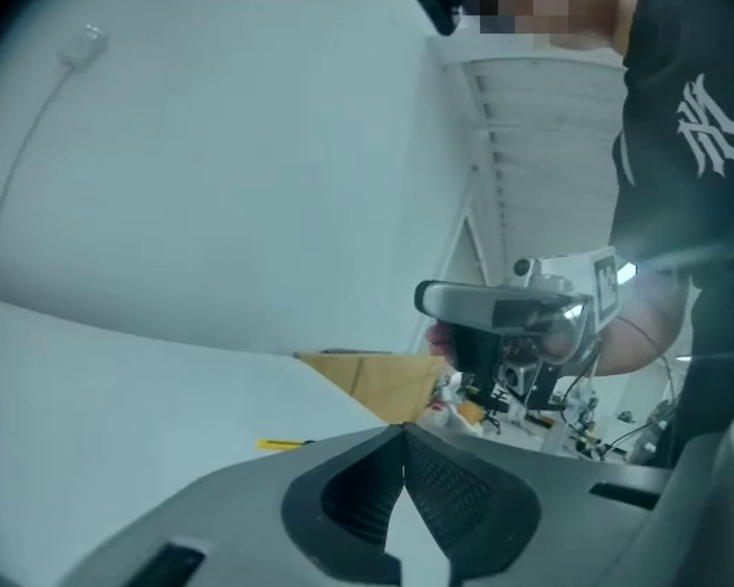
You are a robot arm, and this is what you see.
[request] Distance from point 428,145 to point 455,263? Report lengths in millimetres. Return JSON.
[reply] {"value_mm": 1540}
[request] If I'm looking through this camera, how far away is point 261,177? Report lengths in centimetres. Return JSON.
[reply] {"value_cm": 55.6}
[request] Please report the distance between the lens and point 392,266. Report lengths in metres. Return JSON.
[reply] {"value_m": 1.134}
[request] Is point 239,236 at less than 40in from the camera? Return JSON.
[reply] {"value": true}
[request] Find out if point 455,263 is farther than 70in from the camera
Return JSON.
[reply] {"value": true}
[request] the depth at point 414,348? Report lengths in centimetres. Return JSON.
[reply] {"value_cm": 157.5}
